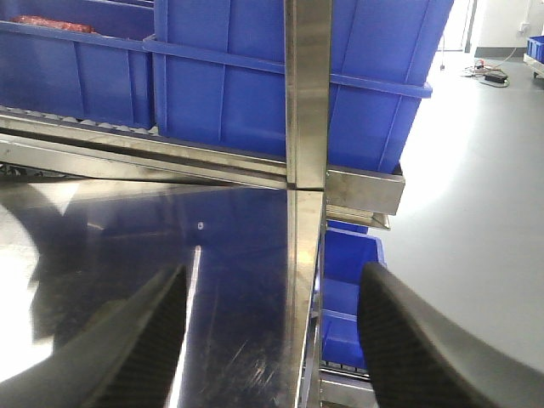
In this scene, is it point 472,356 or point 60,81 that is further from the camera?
point 60,81

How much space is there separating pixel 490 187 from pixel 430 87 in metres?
1.797

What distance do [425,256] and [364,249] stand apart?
60.3 centimetres

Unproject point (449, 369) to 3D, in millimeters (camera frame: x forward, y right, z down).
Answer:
(70, 29, 30)

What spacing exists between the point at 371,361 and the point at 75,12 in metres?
1.185

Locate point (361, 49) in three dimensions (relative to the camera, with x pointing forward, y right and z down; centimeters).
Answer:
(66.0, 13.8, -21.8)

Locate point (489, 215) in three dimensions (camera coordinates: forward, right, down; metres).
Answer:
(2.004, 1.018, 0.121)

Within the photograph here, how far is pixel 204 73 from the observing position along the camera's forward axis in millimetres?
712

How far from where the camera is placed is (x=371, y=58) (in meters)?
0.665

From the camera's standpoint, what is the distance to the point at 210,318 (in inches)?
17.52

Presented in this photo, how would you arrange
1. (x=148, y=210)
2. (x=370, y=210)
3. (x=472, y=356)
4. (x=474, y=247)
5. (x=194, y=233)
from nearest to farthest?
1. (x=472, y=356)
2. (x=194, y=233)
3. (x=148, y=210)
4. (x=370, y=210)
5. (x=474, y=247)

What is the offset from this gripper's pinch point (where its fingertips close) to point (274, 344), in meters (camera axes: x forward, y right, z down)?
(0.293, 0.002, 0.121)

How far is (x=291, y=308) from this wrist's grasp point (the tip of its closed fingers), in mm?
349

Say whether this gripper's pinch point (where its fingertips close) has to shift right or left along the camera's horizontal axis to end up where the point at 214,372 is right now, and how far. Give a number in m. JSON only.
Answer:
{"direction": "left", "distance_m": 0.053}

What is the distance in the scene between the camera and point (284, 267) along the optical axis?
0.514 m

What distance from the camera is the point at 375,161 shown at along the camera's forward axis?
746 mm

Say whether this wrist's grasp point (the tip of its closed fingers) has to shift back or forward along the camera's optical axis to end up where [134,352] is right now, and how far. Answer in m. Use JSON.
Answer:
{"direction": "back", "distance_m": 0.043}

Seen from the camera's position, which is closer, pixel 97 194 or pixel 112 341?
pixel 112 341

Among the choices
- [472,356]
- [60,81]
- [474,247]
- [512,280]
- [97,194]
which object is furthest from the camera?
[474,247]

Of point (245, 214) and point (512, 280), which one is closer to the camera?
point (245, 214)

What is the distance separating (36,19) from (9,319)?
33.60 inches

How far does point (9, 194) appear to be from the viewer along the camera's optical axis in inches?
27.21

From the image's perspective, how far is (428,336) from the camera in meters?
0.081

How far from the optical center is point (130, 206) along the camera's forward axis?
648 millimetres

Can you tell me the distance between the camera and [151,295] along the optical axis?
9.6 centimetres

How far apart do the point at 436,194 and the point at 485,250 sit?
45.5cm

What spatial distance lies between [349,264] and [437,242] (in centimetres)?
70.9
